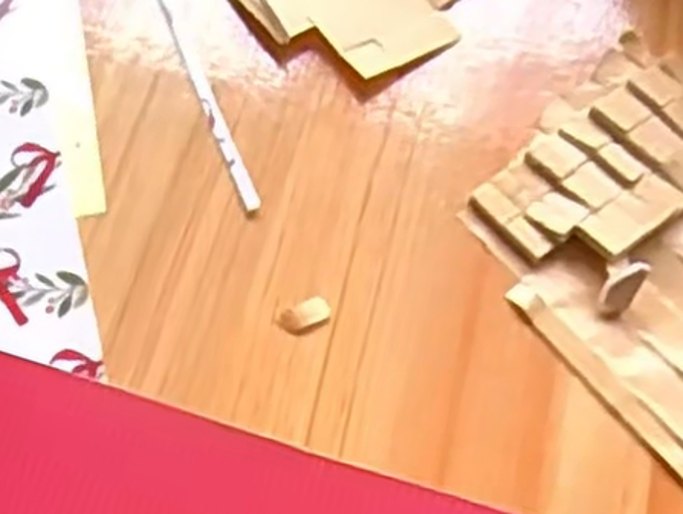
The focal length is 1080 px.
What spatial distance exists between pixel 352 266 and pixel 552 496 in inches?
2.44

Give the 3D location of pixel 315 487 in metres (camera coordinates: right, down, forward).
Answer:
(-0.005, 0.044, 0.208)

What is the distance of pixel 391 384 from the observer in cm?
22.1

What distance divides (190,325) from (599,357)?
0.084m

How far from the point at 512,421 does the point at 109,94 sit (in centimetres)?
11.7

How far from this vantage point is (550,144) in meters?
0.244

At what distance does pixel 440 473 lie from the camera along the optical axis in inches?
8.35

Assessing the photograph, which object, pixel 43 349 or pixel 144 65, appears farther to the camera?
pixel 144 65

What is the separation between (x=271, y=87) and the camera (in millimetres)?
253

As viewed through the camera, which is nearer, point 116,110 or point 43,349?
point 43,349

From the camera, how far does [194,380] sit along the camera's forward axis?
0.218 metres

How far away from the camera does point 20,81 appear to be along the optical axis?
24.7 centimetres

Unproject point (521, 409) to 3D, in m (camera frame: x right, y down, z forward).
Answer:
(0.036, 0.030, 0.220)

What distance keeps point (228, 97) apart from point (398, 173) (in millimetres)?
43

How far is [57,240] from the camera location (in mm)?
230

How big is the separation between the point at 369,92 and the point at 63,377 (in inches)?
3.80

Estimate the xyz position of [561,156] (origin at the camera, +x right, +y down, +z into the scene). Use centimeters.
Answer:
(4.8, -2.2, 24.2)

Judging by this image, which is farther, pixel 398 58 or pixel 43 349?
pixel 398 58

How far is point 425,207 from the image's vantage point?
242 mm

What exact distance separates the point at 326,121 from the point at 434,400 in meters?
0.071

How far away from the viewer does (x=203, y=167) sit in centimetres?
24.2
